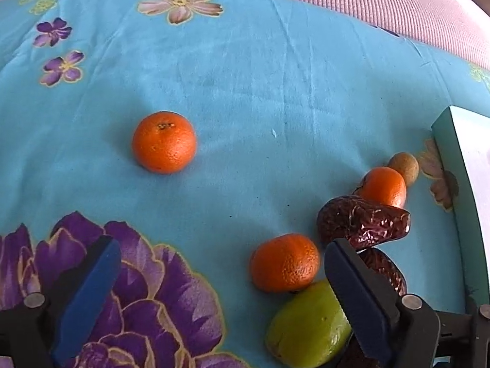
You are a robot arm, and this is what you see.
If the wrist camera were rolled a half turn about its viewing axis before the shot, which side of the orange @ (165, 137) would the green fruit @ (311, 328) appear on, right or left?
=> left
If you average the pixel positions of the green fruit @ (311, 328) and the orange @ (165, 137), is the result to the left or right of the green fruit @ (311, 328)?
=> left
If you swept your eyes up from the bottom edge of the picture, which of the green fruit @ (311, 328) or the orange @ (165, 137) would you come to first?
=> the green fruit
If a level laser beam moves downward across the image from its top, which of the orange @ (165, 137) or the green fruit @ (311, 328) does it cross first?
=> the orange
